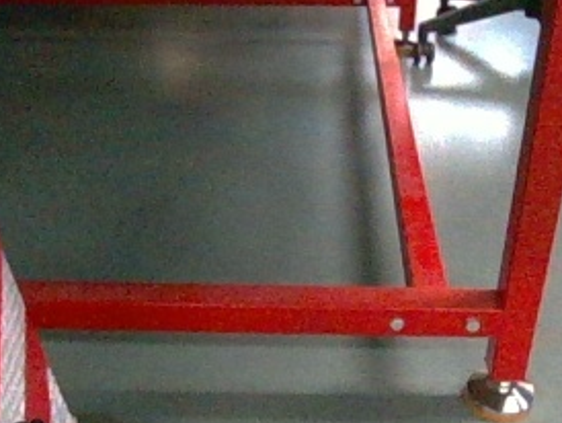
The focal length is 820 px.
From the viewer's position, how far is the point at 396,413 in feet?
3.05

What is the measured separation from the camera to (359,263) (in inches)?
48.04

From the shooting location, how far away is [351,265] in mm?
1215

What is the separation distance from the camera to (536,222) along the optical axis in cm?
80.2

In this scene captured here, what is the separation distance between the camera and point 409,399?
3.115 feet

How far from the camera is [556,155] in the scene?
76.3cm

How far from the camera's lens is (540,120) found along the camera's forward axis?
2.474ft

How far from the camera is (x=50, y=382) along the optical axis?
683 mm

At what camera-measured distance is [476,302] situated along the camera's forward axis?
876mm
